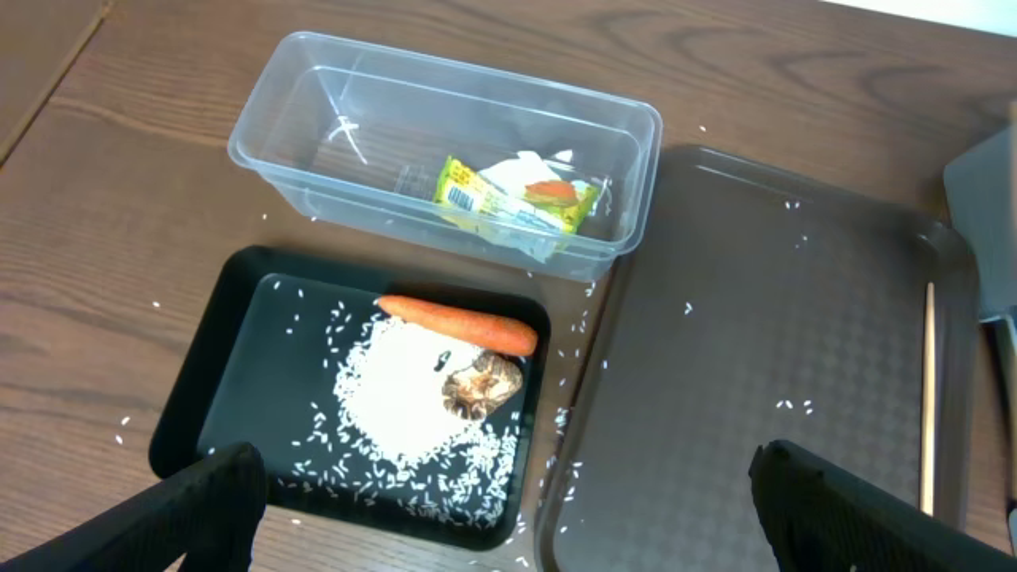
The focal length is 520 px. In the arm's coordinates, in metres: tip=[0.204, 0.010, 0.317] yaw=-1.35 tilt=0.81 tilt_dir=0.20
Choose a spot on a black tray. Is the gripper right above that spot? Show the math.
Black tray: pixel (251, 380)
Spot straight below the gripper: (497, 474)
Gap right in the image ≈ -0.203 m
Gap up in the image ≈ 0.069 m
Image right, in the arm's axes = (cos(yaw), sin(yaw)) = (cos(-1.35), sin(-1.35)) = (0.219, -0.976)
Image up, in the arm's axes = (-sin(yaw), cos(yaw)) = (0.976, 0.219)
Move = gap right × image right + gap up × image up = -0.203 × (0.219, -0.976) + 0.069 × (0.976, 0.219) = (0.023, 0.213) m
Goal = tip + move = (0.204, 0.010) + (0.023, 0.213) = (0.227, 0.223) m
Length of the move = √(0.023² + 0.213²) = 0.214 m
Lined up (within 0.02 m)? 0.214 ≥ 0.02, so no
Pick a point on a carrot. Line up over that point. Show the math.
Carrot: pixel (488, 331)
Spot straight below the gripper: (497, 474)
Gap right in the image ≈ -0.010 m
Gap up in the image ≈ 0.108 m
Image right, in the arm's axes = (cos(yaw), sin(yaw)) = (cos(-1.35), sin(-1.35)) = (0.219, -0.976)
Image up, in the arm's axes = (-sin(yaw), cos(yaw)) = (0.976, 0.219)
Move = gap right × image right + gap up × image up = -0.010 × (0.219, -0.976) + 0.108 × (0.976, 0.219) = (0.103, 0.033) m
Goal = tip + move = (0.204, 0.010) + (0.103, 0.033) = (0.307, 0.043) m
Length of the move = √(0.103² + 0.033²) = 0.108 m
Lined up before moving (within 0.02 m)? 0.108 ≥ 0.02, so no
